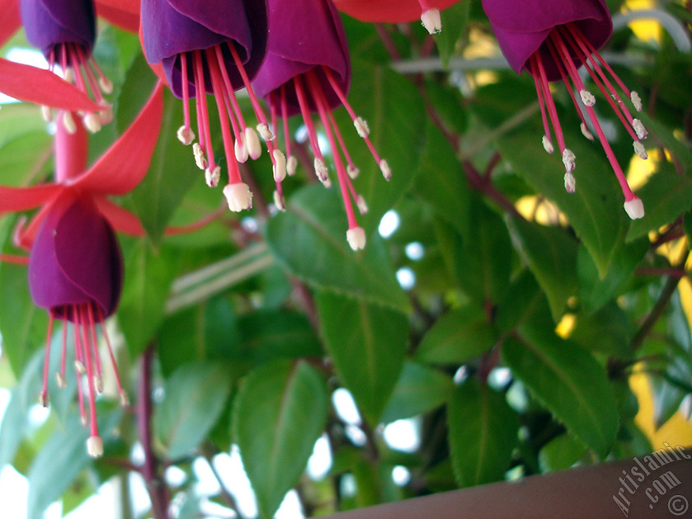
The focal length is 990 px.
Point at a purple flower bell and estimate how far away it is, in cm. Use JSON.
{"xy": [209, 37], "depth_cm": 15.4}
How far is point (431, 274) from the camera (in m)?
0.303
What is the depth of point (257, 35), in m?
0.156
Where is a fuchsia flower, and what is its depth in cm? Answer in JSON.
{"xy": [311, 81], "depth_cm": 18.2}
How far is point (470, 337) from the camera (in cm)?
24.6
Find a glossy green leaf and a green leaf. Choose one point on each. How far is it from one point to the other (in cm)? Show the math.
Glossy green leaf: pixel (331, 250), depth ~ 23.7 cm
Green leaf: pixel (562, 379), depth ~ 22.6 cm
Difference across the image ~ 5.9 cm
Depth difference = 23.7 - 22.6 = 1.1 cm
Total distance = sqrt(difference across the image**2 + depth difference**2) = sqrt(5.9**2 + 1.1**2) = 6.0 cm
